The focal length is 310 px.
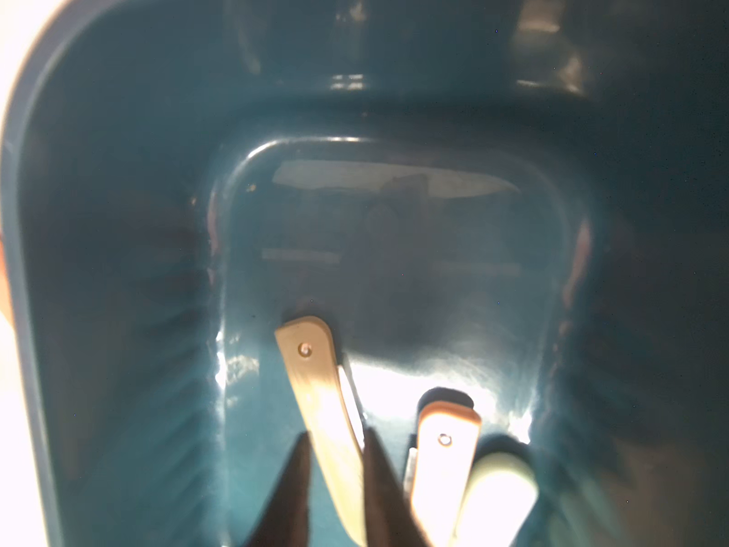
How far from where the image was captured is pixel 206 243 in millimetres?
123

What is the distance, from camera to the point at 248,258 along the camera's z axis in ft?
0.42

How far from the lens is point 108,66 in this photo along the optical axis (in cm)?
6.7

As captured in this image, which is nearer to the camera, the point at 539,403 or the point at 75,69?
the point at 75,69

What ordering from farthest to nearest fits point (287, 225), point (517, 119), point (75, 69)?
point (287, 225) > point (517, 119) > point (75, 69)

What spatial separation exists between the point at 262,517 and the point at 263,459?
0.10 metres

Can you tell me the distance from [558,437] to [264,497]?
0.14 meters

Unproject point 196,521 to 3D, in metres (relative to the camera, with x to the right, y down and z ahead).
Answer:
(-0.083, 0.113, 0.145)

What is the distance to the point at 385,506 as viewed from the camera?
6.9 cm

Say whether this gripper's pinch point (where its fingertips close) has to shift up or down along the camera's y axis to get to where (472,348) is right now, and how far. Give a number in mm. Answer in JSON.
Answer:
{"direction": "up", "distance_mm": 23}

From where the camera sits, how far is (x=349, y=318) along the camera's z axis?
0.13 meters

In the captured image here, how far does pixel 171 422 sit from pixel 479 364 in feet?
0.42

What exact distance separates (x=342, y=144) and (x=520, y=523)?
0.16m

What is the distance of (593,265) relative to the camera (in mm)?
111

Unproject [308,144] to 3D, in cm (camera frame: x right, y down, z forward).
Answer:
(-2.1, -4.4, 11.2)

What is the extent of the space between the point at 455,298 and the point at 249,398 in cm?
10.3

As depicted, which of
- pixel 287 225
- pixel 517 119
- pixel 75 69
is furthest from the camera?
pixel 287 225

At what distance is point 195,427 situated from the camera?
5.33 inches

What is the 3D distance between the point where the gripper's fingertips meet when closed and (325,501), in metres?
0.07

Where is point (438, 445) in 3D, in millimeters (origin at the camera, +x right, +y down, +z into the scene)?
(29, 64, 125)

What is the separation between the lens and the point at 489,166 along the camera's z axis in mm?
109

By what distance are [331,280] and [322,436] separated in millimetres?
62

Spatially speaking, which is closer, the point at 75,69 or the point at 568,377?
the point at 75,69

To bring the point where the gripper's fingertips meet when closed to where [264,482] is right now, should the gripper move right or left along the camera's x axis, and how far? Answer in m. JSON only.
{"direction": "left", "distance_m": 0.044}

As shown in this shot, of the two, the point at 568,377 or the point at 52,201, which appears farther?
the point at 568,377

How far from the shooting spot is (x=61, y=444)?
3.46 inches

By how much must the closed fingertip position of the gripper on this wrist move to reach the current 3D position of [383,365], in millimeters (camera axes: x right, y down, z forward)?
(14, -15, 33)
